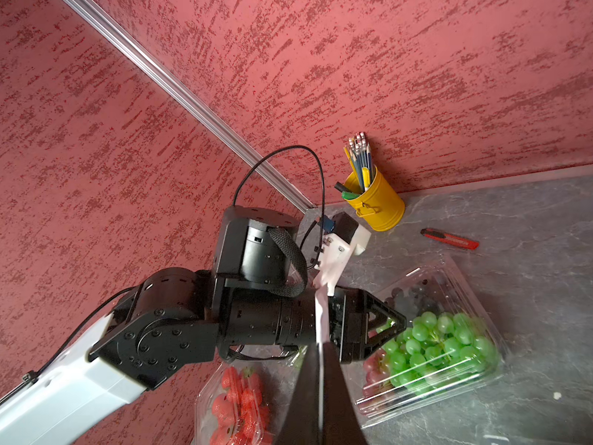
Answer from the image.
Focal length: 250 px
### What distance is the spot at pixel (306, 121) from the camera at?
557 mm

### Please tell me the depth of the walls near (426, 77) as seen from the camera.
350 mm

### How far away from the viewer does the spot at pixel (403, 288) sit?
368 mm

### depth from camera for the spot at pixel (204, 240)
721 mm

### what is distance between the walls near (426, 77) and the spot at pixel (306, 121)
267 mm

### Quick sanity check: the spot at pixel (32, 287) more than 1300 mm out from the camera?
no

